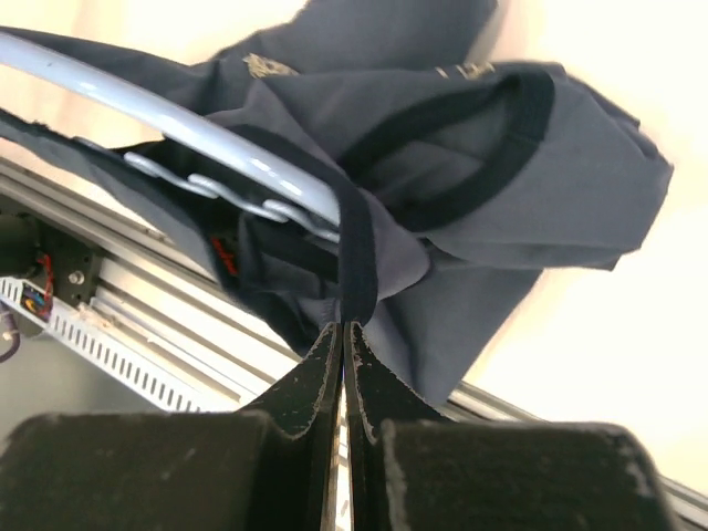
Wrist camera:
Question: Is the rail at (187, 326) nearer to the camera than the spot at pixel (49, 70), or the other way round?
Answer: the spot at pixel (49, 70)

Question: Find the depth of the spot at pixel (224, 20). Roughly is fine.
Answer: 14 inches

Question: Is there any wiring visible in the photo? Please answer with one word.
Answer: Yes

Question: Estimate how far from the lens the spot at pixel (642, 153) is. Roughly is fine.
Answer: 8 inches

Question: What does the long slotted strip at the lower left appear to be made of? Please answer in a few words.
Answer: White plastic

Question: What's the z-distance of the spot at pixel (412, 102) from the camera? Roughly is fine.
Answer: 9 inches

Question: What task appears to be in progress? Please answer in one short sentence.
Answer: A gripper appears to be handling a dark garment with a hanger in it.

